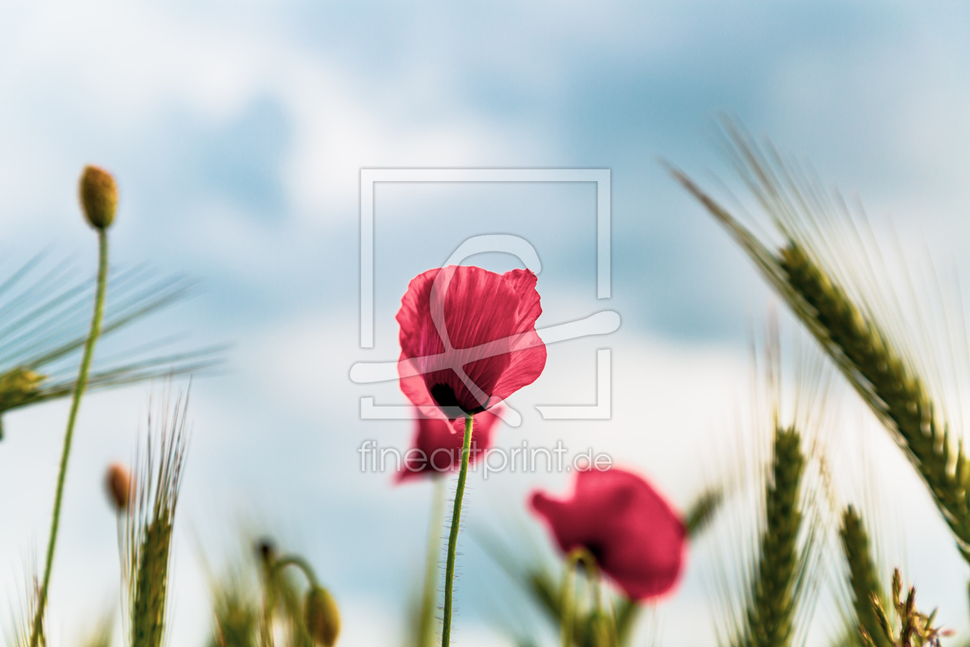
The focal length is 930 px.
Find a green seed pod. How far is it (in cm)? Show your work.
Pixel: (98, 196)
Edges: (94, 165), (103, 228)
Span in pixels = √((103 − 94)² + (228 − 165)²) = 64 px
Physical span ≈ 1.9 cm
Distance = focal length × physical span ÷ span in pixels = 930 × 1.9 ÷ 64 = 27.6 cm
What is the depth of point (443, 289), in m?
0.237
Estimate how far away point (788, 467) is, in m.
0.318
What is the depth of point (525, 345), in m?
0.237
